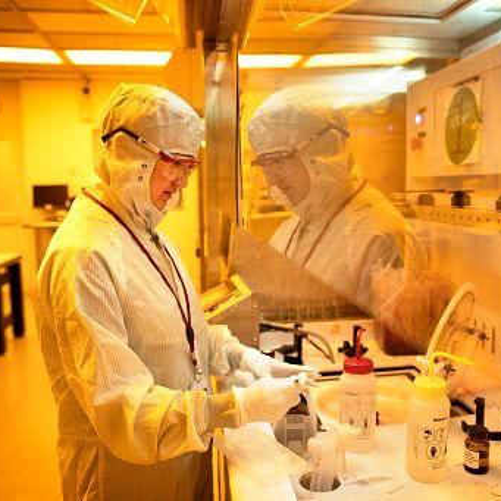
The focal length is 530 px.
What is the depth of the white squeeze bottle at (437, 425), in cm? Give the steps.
Edges: (447, 353), (416, 481)
Physical span ≈ 25.3 cm
Span in the image = √((447 − 416)² + (481 − 353)²) = 132 px
Distance from the camera = focal length × physical span ÷ span in the image = 530 × 25.3 ÷ 132 = 101.6 cm
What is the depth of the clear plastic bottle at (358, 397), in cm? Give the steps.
Edges: (358, 327), (358, 452)
Physical span ≈ 27.8 cm
Span in the image = 452 − 327 = 125 px
Distance from the camera = focal length × physical span ÷ span in the image = 530 × 27.8 ÷ 125 = 117.9 cm
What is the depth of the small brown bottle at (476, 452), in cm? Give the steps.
Edges: (478, 424), (475, 474)
Physical span ≈ 9.9 cm
Span in the image = √((478 − 475)² + (474 − 424)²) = 50 px
Distance from the camera = focal length × physical span ÷ span in the image = 530 × 9.9 ÷ 50 = 104.9 cm
